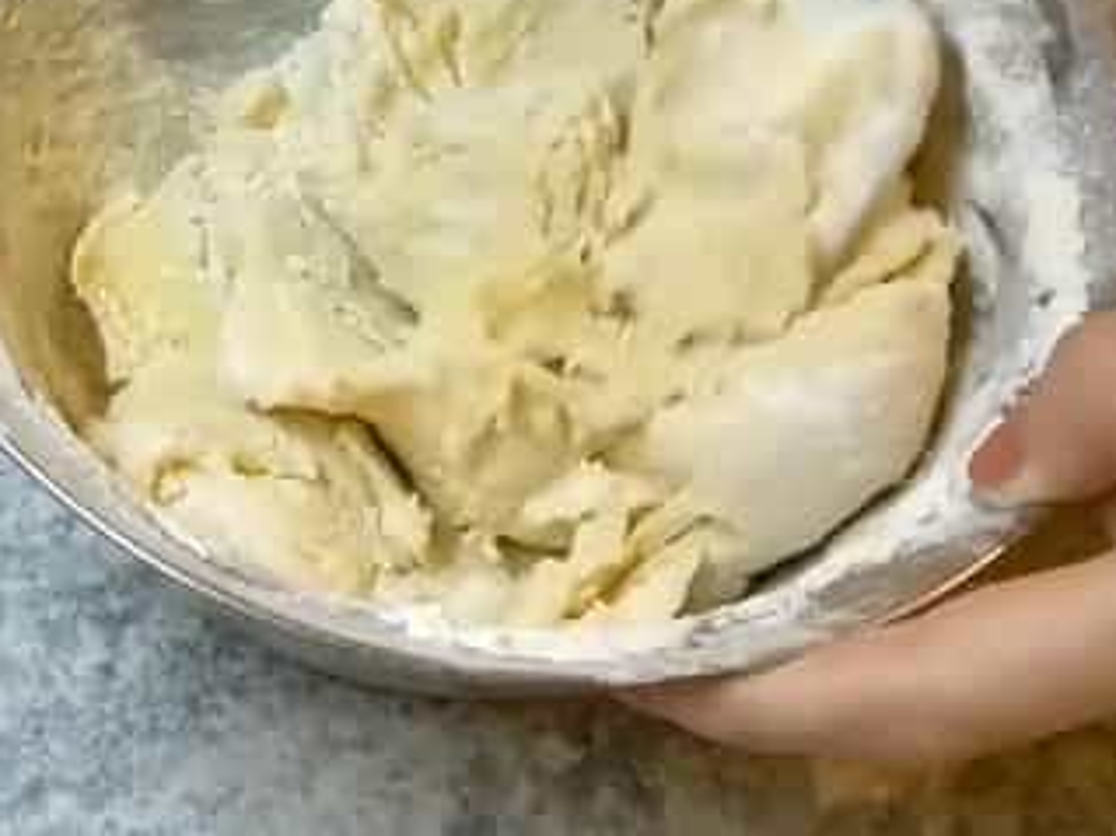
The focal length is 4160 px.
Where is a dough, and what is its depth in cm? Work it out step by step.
Position in the image: (547, 267)
Edge pixels: (113, 463), (932, 92)
Size in the image = √((932 - 113)² + (463 - 92)²) = 899 px
Real size ≈ 14.6 cm
Depth = focal length · real size / size in the image = 4160 · 14.6 / 899 = 67.6 cm
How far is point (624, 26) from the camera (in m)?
0.71
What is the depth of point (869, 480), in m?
0.64
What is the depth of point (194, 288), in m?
0.68
